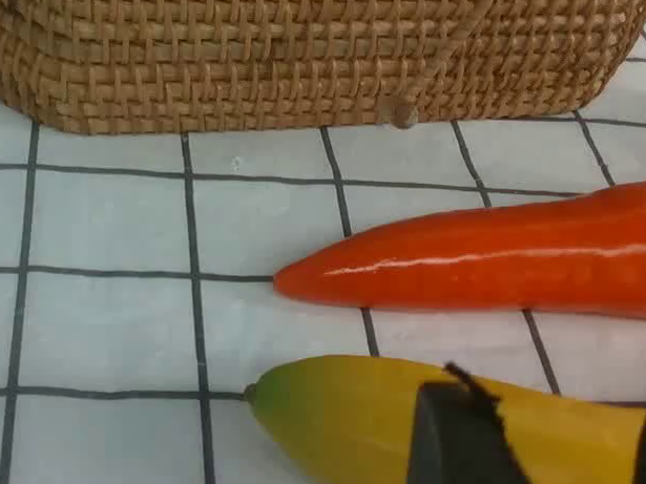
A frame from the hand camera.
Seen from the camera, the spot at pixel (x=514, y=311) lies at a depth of 28.6 centimeters.
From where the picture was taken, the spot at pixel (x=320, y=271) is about 26.5 centimeters away.
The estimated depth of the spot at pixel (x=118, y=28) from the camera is 26.9 centimeters.
